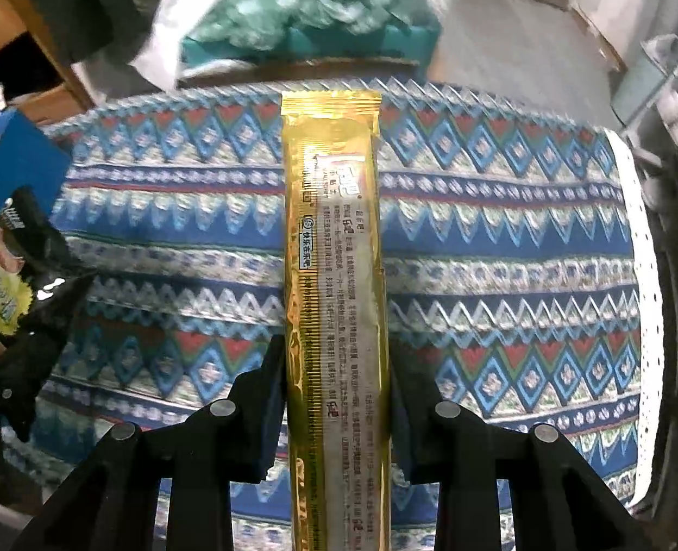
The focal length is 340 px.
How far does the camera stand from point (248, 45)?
29.7 cm

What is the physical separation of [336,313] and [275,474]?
6.84 inches

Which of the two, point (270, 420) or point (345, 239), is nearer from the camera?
point (270, 420)

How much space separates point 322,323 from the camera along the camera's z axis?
0.098 m

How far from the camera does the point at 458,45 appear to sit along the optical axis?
0.820 m

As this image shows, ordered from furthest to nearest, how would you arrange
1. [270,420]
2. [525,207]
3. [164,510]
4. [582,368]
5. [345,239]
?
1. [525,207]
2. [582,368]
3. [164,510]
4. [345,239]
5. [270,420]

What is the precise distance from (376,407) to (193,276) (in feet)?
0.669

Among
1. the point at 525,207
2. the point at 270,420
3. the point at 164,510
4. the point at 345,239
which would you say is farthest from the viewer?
the point at 525,207

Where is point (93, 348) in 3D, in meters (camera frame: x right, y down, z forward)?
(-0.205, 0.064, 0.221)

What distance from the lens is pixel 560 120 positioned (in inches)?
10.42

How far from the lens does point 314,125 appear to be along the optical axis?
114 mm

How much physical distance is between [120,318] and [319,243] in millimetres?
223

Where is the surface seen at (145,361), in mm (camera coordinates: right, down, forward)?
(-153, 70, 229)

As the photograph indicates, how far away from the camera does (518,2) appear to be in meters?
0.941

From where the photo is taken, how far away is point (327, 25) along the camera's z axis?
0.304m

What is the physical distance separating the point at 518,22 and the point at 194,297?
56.68 inches

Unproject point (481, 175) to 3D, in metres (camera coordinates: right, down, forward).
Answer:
(0.127, -0.088, 0.270)

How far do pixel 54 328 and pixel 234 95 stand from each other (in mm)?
254

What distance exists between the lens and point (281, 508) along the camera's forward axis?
192 millimetres

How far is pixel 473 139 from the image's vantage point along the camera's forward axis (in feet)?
0.888

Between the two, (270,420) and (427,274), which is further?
(427,274)

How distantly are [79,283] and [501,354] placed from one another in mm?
272

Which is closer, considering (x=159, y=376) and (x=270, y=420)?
(x=270, y=420)
